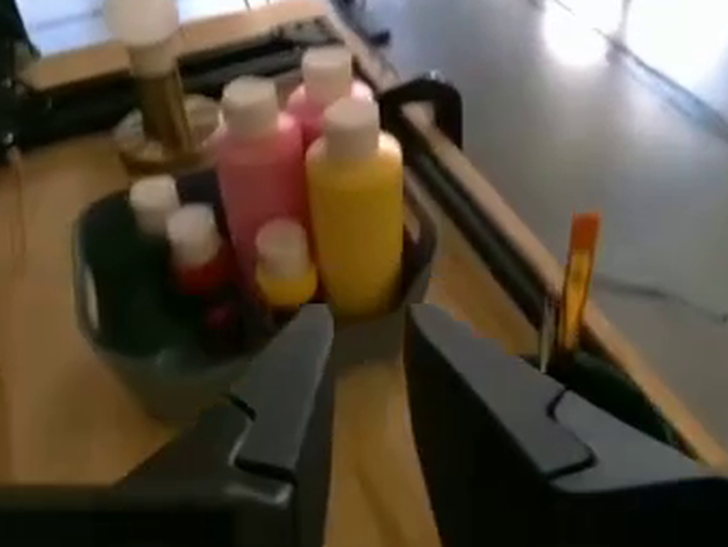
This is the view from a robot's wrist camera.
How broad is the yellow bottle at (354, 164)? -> 46 millimeters
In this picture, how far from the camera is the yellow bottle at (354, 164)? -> 345 millimeters
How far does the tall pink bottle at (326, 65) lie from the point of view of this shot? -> 376 millimeters
